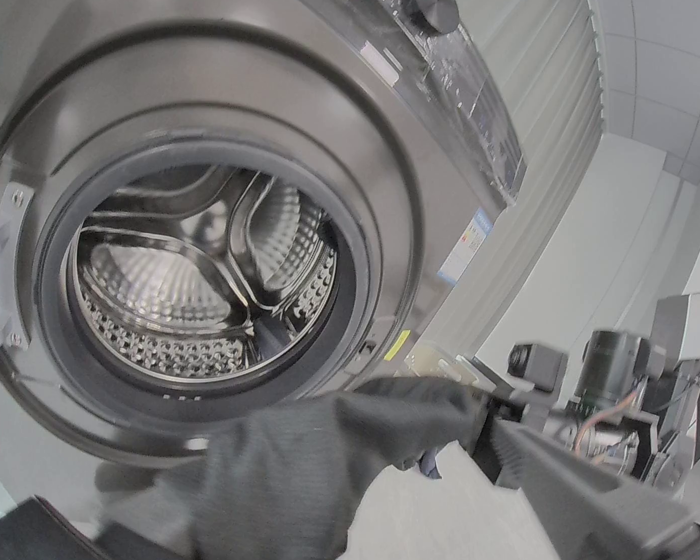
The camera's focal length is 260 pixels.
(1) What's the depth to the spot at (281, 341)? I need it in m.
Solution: 0.466 m
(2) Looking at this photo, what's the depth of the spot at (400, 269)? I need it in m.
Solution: 0.305 m
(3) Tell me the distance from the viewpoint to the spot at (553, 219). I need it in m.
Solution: 1.792 m
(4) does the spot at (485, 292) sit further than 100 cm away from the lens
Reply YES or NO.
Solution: YES
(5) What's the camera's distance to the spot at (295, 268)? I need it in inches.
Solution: 22.8 in
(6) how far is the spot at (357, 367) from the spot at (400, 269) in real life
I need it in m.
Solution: 0.152 m
